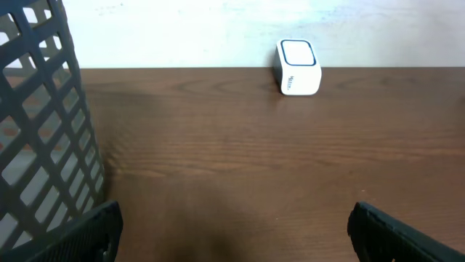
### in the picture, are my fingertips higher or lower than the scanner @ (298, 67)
The fingertips are lower in the picture.

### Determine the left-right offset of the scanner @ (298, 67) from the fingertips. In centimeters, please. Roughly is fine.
My estimate is 13 cm right.

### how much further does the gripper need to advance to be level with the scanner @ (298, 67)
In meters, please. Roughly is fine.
I'd say 0.43 m.

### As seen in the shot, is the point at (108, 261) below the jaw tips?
Yes.

